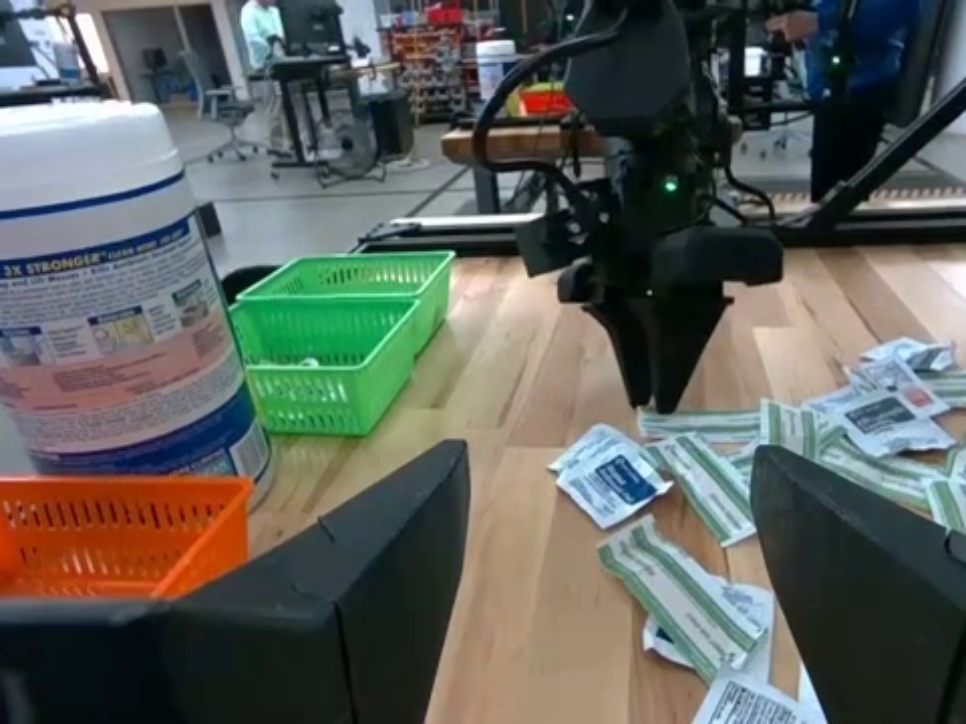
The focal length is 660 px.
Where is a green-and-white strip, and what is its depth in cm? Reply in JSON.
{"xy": [665, 576], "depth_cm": 30.3}
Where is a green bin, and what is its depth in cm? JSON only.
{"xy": [329, 344], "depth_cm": 52.5}
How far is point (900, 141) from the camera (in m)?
0.675
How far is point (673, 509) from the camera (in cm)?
34.9
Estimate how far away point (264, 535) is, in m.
0.353
